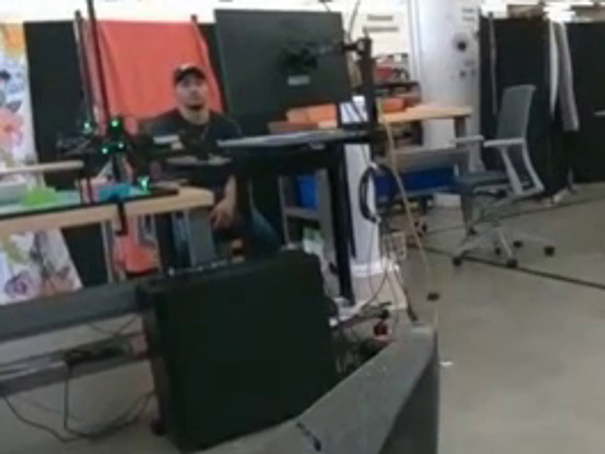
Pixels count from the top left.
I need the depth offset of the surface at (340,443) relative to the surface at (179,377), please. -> -261 cm.
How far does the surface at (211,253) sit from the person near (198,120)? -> 60 cm.
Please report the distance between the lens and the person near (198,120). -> 330 cm.
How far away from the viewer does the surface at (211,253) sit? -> 307 cm.
